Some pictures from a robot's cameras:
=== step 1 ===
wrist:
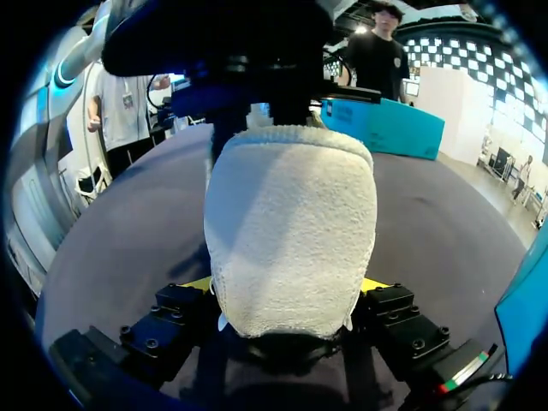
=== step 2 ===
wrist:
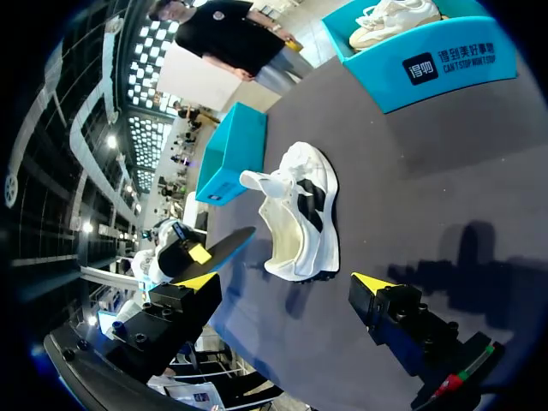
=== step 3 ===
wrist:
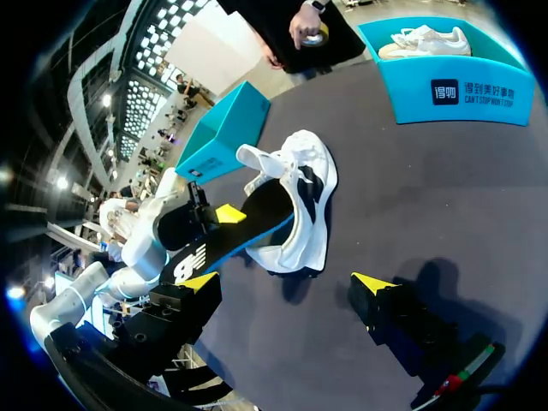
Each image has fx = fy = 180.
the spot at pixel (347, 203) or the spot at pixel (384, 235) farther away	spot at pixel (347, 203)
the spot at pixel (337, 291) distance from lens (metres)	0.252
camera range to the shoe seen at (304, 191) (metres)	0.272
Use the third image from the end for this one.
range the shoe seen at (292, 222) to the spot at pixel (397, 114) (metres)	0.443
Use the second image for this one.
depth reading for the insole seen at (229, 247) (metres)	0.273
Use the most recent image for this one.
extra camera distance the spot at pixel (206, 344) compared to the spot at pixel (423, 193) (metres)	0.172
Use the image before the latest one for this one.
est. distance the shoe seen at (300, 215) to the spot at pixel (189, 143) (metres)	7.450
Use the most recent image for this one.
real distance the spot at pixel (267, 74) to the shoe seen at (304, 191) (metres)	4.142
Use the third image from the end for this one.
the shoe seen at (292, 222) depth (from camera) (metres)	0.058
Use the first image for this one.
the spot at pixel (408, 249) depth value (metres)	0.154
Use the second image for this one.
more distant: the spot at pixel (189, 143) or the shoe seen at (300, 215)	spot at pixel (189, 143)
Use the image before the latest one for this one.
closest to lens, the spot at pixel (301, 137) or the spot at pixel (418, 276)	spot at pixel (418, 276)
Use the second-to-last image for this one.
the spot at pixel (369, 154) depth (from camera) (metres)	0.292
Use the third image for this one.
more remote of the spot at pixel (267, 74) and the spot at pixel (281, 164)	spot at pixel (267, 74)
